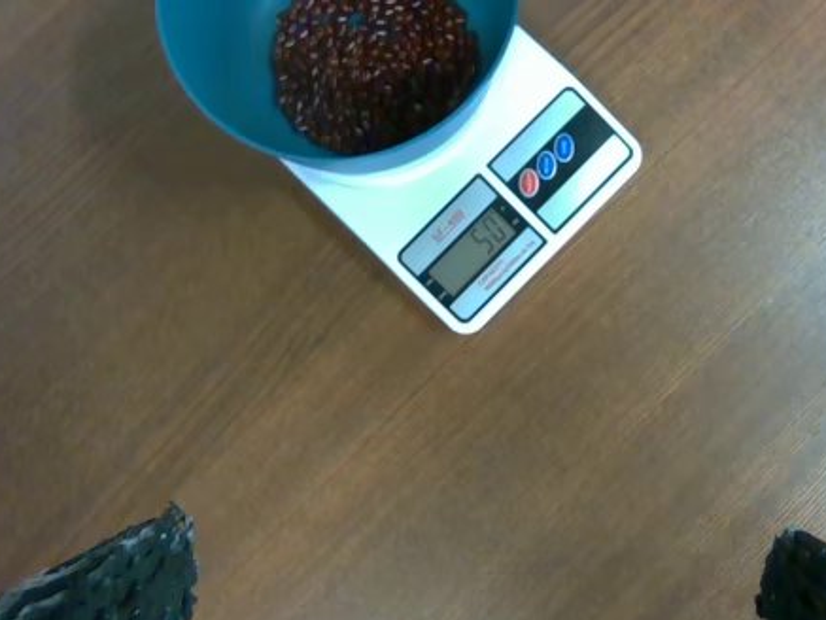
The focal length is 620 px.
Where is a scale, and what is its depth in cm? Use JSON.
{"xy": [464, 216], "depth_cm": 35.0}
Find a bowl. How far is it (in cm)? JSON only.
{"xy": [216, 31], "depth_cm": 30.8}
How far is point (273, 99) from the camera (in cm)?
33.7
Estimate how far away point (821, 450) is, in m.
0.355
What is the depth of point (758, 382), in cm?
35.9
